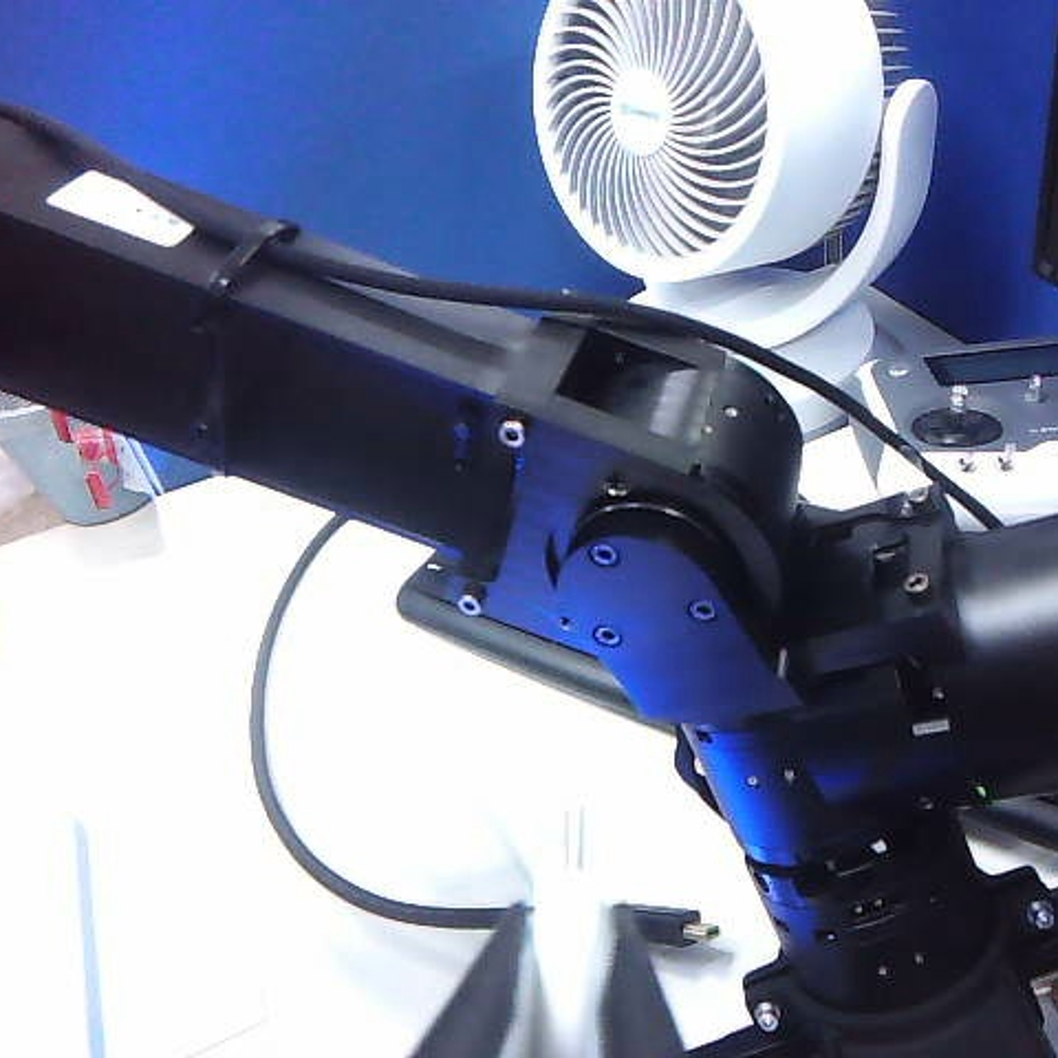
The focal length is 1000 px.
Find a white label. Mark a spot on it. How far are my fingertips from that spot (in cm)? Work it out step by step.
Where the fingertips would meet: pixel (567, 916), depth ≈ 9.6 cm
White label: pixel (91, 197), depth ≈ 20.7 cm
Forward = object depth - fingertip depth = 20.7 - 9.6 = 11.1 cm
Right of the fingertips ≈ -10.8 cm
Down from the fingertips ≈ -10.5 cm
Total distance = √(forward² + right² + down²) = √(11.1² + (-10.8)² + (-10.5)²) = 18.7 cm
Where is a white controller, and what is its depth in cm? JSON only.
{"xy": [1056, 424], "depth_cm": 52.1}
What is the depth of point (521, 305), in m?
0.217
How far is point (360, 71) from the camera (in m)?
0.660
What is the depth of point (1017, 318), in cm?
71.8
